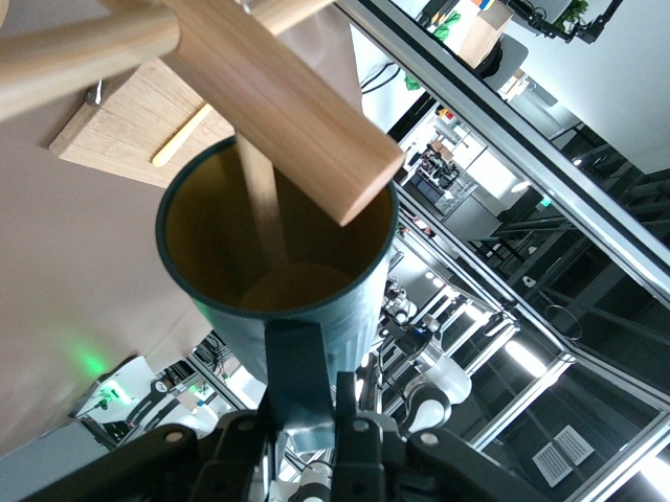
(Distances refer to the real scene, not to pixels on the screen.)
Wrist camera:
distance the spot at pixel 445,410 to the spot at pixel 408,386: 135 millimeters.
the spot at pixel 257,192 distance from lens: 135 millimeters.
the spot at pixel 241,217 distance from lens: 169 millimeters.
